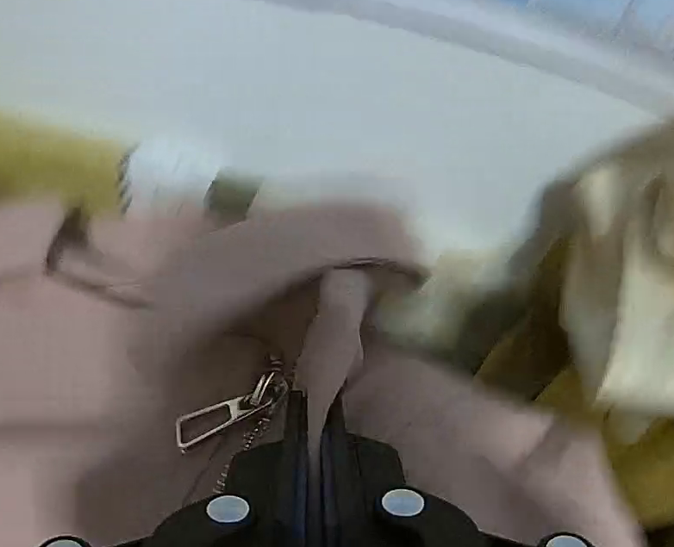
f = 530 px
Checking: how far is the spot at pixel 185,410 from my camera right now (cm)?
18.0 cm
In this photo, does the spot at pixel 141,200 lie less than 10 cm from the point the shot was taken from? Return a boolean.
false
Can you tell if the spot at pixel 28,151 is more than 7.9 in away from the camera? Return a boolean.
true
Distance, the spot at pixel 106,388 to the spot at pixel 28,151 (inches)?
6.8 in
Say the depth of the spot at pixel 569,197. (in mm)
199 mm
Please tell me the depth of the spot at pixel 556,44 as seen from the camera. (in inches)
6.5 in
